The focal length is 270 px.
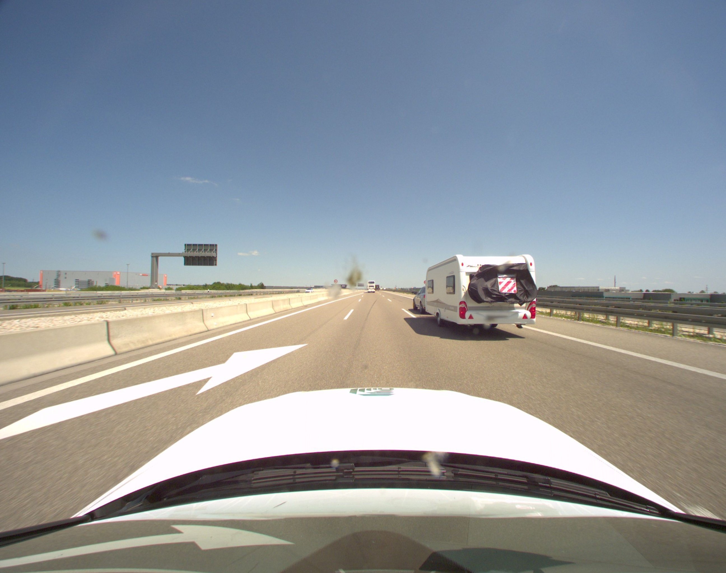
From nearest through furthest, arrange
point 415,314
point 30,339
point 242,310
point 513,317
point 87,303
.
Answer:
point 30,339 → point 513,317 → point 242,310 → point 415,314 → point 87,303

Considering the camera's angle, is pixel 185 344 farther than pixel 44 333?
Yes

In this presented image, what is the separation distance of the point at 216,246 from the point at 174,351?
49.0m

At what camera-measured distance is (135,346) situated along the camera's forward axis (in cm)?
687

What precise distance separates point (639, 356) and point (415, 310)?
12754 millimetres

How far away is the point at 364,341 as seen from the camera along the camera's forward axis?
7.62m

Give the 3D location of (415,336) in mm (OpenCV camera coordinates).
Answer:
(1471, 1575, 8429)

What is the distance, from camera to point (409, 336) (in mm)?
8301

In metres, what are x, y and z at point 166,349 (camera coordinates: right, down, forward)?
(-5.10, 1.61, 6.87)

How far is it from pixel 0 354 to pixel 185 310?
18.2ft

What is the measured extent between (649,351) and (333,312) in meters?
13.5

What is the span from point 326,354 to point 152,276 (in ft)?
186

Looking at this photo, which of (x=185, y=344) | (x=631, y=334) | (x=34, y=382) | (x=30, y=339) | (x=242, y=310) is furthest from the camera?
(x=242, y=310)

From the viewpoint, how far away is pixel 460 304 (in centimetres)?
789

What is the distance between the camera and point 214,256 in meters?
48.5

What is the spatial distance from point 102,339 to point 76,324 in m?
0.64

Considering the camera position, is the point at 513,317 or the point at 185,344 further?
the point at 185,344

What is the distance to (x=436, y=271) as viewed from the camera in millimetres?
11000

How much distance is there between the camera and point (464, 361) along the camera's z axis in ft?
18.2

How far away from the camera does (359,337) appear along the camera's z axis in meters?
8.27

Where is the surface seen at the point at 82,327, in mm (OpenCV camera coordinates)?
(-6069, 899, 5766)

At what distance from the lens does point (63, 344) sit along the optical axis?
5423 millimetres

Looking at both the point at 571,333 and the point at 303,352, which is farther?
the point at 571,333
